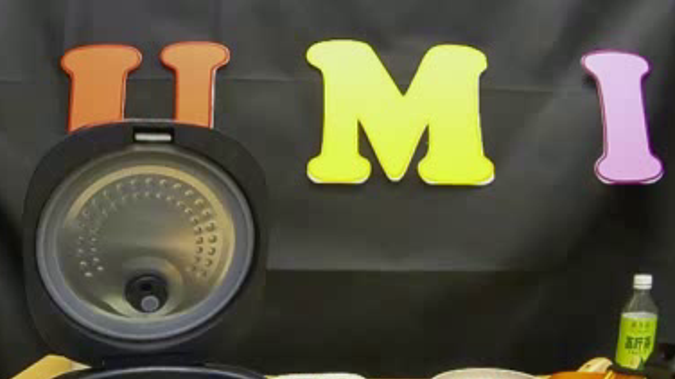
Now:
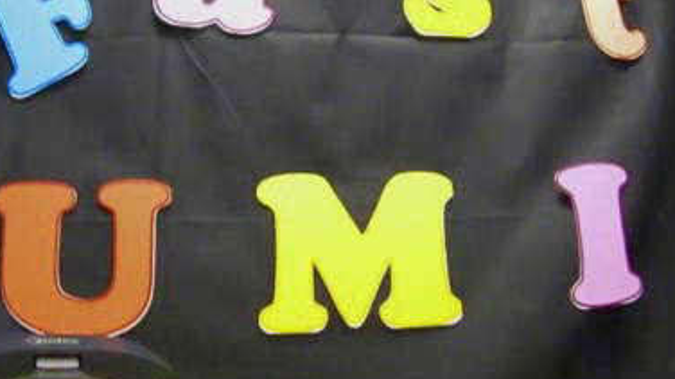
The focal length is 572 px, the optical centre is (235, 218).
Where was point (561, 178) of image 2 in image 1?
[587, 62]
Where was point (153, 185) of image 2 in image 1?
[212, 47]
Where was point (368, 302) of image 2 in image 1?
[408, 158]
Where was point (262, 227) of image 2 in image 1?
[312, 86]
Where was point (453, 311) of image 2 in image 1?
[486, 173]
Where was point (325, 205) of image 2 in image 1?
[370, 69]
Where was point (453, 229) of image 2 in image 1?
[486, 97]
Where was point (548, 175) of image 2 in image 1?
[576, 58]
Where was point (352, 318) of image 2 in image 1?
[393, 172]
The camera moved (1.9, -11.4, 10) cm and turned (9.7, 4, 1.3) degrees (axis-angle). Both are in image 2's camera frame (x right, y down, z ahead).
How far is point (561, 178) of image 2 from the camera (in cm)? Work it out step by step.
In image 1: (587, 62)
Lens distortion: too large to triangulate
Depth by eye: about 92.5 cm
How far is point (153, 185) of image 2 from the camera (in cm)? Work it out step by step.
In image 1: (212, 47)
Lens distortion: too large to triangulate
Depth by eye: about 96.9 cm
